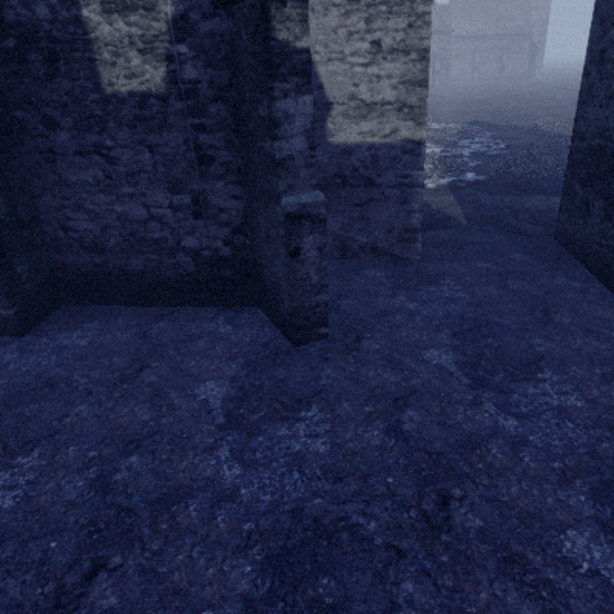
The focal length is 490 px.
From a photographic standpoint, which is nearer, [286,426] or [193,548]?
[193,548]

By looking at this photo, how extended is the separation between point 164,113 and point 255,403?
4709 mm

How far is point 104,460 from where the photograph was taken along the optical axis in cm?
581

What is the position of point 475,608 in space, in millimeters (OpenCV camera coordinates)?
(1379, 2445, 3980)

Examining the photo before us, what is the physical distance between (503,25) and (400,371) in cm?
8971

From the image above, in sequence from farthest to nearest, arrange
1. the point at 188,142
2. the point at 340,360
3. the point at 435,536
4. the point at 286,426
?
the point at 188,142 → the point at 340,360 → the point at 286,426 → the point at 435,536

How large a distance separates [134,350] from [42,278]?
257 cm

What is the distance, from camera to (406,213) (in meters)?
10.4

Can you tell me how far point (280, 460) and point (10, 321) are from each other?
5.63 metres

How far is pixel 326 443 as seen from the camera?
19.1 feet

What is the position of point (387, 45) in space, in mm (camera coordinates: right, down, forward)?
(1519, -4843, 9001)

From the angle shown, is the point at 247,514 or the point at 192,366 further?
the point at 192,366

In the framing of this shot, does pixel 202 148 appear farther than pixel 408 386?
Yes

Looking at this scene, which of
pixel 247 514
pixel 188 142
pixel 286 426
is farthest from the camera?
pixel 188 142

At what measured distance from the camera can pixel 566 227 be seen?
35.3 ft

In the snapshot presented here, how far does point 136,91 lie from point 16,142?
2319 millimetres

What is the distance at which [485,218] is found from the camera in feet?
43.6

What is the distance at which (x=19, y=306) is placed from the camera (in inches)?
335

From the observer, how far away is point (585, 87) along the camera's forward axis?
978 cm

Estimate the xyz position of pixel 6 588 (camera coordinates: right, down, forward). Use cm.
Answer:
(-259, 245, 447)

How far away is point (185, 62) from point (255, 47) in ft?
5.49

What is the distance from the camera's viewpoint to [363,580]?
427cm

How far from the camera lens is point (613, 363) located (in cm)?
688
